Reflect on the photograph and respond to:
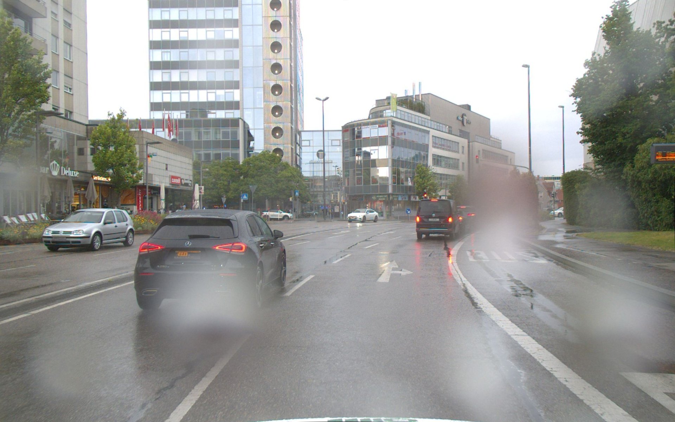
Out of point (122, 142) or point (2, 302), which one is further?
point (122, 142)

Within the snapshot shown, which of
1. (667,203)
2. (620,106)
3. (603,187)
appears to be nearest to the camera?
(667,203)

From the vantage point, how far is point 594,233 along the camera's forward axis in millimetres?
25393

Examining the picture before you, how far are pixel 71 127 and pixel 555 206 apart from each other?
5171cm

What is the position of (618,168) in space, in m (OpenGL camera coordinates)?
(15.82, 2.11, -32.60)

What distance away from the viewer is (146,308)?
776 centimetres

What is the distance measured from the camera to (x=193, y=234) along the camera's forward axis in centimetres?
746

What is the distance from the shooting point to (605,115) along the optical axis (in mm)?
32571

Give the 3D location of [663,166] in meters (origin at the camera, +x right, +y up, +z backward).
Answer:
(15.06, 1.82, -26.64)

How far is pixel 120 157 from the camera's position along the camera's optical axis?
1725 inches

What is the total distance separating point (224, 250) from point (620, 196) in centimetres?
3460

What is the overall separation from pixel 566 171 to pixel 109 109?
36.1 metres

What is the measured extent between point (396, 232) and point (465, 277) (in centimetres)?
1928

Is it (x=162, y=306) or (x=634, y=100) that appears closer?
(x=162, y=306)

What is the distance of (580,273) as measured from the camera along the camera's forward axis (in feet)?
42.4

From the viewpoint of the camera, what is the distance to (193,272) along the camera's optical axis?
7447 millimetres

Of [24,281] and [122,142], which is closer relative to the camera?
[24,281]

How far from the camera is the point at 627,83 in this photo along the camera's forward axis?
1252 inches

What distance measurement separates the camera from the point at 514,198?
34.4m

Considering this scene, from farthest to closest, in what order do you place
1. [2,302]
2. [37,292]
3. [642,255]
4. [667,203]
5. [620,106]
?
[620,106]
[667,203]
[642,255]
[37,292]
[2,302]

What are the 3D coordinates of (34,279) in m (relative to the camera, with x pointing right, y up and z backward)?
(-6.31, -1.40, -11.60)

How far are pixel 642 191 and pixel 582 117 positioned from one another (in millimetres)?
6589

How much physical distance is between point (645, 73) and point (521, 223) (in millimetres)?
10747
